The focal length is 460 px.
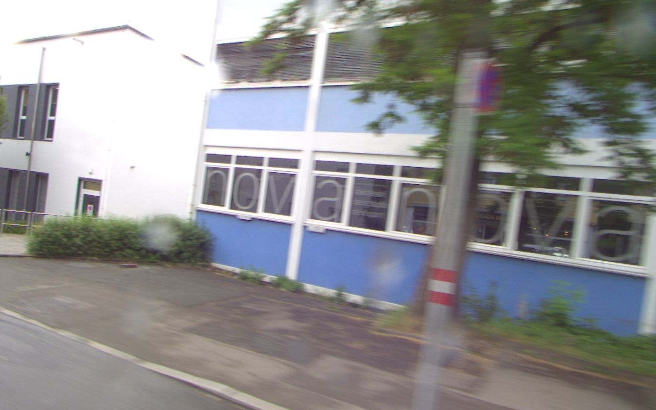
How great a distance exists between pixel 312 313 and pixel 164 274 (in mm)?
4175

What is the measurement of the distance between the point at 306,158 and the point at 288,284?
3.45m

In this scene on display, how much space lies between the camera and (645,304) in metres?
9.19

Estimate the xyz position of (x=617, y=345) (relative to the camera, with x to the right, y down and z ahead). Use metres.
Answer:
(5.02, 2.36, 8.12)

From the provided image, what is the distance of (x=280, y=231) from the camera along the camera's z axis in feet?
43.3

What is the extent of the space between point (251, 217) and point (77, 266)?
204 inches

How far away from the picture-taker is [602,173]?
9.76 metres

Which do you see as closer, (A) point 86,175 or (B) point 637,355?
(B) point 637,355

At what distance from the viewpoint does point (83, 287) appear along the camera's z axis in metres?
7.42

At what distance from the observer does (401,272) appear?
11.4 m

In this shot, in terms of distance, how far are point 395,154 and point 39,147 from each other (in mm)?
18433

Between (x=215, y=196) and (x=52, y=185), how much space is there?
34.9ft

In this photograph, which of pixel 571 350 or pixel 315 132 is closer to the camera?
pixel 571 350

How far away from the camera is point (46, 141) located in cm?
2153

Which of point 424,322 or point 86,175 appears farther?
point 86,175

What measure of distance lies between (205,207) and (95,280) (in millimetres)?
6548

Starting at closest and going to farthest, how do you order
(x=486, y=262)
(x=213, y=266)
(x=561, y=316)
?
1. (x=561, y=316)
2. (x=486, y=262)
3. (x=213, y=266)

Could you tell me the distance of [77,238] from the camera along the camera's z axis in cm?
1085

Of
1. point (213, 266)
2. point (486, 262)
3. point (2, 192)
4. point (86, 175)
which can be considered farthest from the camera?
point (2, 192)

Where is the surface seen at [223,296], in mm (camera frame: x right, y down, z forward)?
(-1865, 1568, 7921)

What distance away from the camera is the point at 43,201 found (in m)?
21.2

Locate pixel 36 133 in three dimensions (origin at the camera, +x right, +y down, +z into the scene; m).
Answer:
(-14.16, -3.35, 21.53)

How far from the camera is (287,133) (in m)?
13.3
